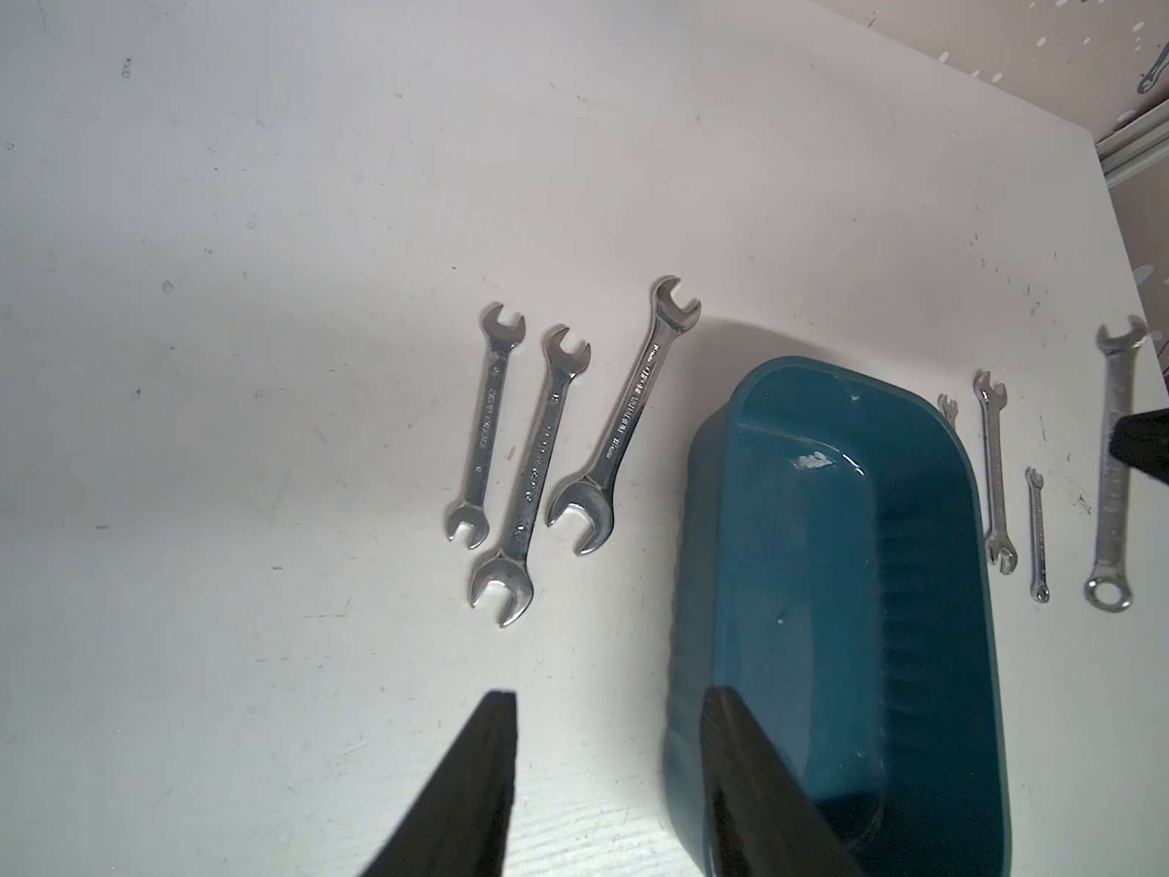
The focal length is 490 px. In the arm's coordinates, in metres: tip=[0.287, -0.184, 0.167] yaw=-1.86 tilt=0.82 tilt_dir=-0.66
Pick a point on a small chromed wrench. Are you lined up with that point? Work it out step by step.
Small chromed wrench: pixel (501, 568)
Spot straight below the gripper: (496, 635)
Gap right in the image: about 0.000 m
Gap up in the image: about 0.029 m
Image right, in the arm's axes = (cos(yaw), sin(yaw)) = (cos(-1.86), sin(-1.86)) = (-0.285, -0.958)
Image up, in the arm's axes = (-sin(yaw), cos(yaw)) = (0.958, -0.285)
Move = gap right * image right + gap up * image up = 0.000 * (-0.285, -0.958) + 0.029 * (0.958, -0.285) = (0.028, -0.008) m
Target = tip + move = (0.287, -0.184) + (0.028, -0.008) = (0.315, -0.192) m
Length of the move = sqrt(0.028^2 + (-0.008)^2) = 0.029 m
Lined up (within 0.02 m)? 0.029 >= 0.02, so no
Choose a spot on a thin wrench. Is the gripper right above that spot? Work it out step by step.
Thin wrench: pixel (988, 394)
Spot straight below the gripper: (496, 635)
Gap right in the image: about 0.391 m
Gap up in the image: about 0.162 m
Image right, in the arm's axes = (cos(yaw), sin(yaw)) = (cos(-1.86), sin(-1.86)) = (-0.285, -0.958)
Image up, in the arm's axes = (-sin(yaw), cos(yaw)) = (0.958, -0.285)
Move = gap right * image right + gap up * image up = 0.391 * (-0.285, -0.958) + 0.162 * (0.958, -0.285) = (0.044, -0.421) m
Target = tip + move = (0.287, -0.184) + (0.044, -0.421) = (0.331, -0.605) m
Length of the move = sqrt(0.044^2 + (-0.421)^2) = 0.423 m
Lined up (within 0.02 m)? 0.423 >= 0.02, so no
